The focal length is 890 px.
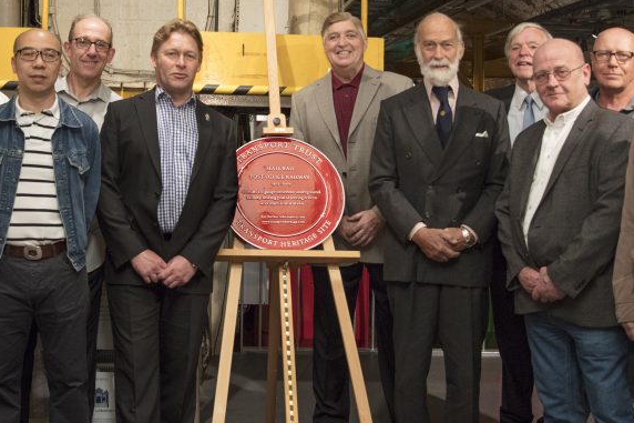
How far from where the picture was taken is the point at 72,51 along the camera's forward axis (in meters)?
4.04

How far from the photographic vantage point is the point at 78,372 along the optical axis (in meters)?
3.83

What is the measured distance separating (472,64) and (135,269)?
53.4 ft

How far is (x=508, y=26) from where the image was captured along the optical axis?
1867 centimetres

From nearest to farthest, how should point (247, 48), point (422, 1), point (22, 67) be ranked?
1. point (22, 67)
2. point (247, 48)
3. point (422, 1)

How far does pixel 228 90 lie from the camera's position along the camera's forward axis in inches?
219

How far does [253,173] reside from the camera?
156 inches

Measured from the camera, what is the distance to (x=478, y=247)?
3.97 m

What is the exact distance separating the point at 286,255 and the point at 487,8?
15.4 meters

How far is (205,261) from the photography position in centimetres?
386

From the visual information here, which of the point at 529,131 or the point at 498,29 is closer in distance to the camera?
the point at 529,131

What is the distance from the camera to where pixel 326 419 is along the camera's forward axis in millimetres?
4652

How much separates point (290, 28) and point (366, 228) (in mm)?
2688

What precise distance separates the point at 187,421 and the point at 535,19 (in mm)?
13792

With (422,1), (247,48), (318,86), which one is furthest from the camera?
(422,1)

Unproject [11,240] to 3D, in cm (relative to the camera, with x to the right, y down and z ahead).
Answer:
(-127, 12, 366)

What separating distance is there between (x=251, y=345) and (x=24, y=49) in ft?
13.5

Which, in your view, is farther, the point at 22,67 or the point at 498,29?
the point at 498,29

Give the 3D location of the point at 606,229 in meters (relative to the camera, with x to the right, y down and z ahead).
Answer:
(1.09, 0.06, 3.45)

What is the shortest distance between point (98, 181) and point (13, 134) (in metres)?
0.41

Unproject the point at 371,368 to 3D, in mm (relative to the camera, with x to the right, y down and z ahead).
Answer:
(390, 1125, 6576)

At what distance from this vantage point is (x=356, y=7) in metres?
17.2

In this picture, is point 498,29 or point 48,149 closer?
point 48,149
